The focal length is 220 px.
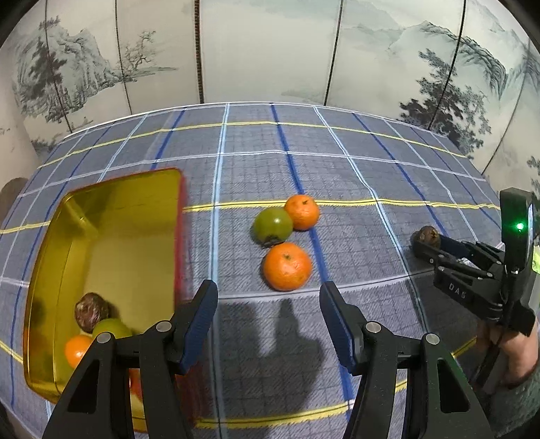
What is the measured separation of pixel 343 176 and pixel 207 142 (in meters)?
0.222

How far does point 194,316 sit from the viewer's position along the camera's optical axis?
8.0cm

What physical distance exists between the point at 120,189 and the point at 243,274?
0.572 ft

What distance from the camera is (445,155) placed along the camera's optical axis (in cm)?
42.2

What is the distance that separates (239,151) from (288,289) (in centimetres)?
22.8

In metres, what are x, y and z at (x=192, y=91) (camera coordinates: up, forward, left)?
(0.508, 0.702, 0.301)

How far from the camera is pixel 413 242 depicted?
0.708 ft

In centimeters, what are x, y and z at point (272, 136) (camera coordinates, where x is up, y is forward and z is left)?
(14.3, 35.1, -0.4)

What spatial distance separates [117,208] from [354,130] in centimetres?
44.7

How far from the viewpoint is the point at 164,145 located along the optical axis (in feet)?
1.066

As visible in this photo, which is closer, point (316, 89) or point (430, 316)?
point (430, 316)

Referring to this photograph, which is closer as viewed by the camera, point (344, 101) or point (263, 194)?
point (263, 194)

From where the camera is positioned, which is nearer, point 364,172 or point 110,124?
point 364,172

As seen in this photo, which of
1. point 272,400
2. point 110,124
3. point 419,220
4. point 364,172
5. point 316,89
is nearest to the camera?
point 272,400

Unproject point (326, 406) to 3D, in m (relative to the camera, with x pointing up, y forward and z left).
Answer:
(-0.145, 0.116, -0.045)

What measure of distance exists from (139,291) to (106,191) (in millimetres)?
129

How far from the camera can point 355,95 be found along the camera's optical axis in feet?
2.344

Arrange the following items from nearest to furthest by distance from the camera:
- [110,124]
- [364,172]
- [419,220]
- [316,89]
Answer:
1. [419,220]
2. [364,172]
3. [110,124]
4. [316,89]

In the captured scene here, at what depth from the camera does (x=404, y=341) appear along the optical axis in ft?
0.215

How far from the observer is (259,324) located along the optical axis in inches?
6.35

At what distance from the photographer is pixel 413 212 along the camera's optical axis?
25.9 cm

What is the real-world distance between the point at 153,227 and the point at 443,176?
0.526 metres

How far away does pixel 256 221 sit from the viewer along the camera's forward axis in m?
0.199
